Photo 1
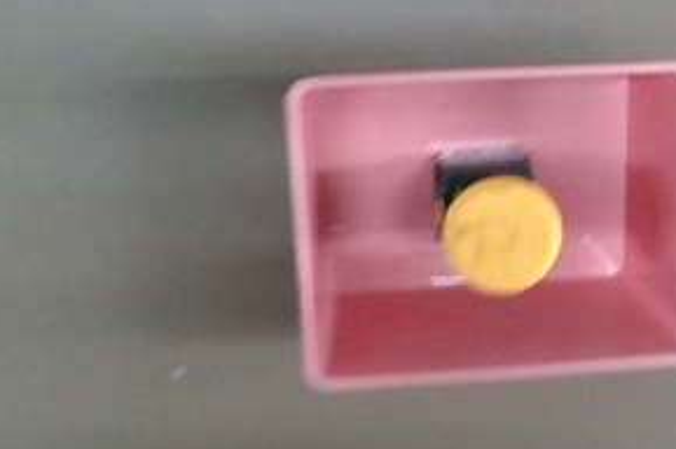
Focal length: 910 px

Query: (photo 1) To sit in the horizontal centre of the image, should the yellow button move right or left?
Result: left
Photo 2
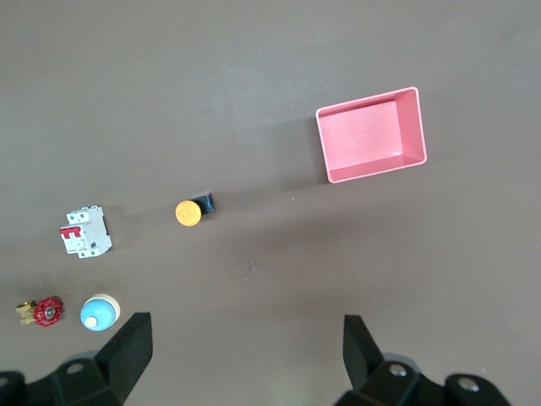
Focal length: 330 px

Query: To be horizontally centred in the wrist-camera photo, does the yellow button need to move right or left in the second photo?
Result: right
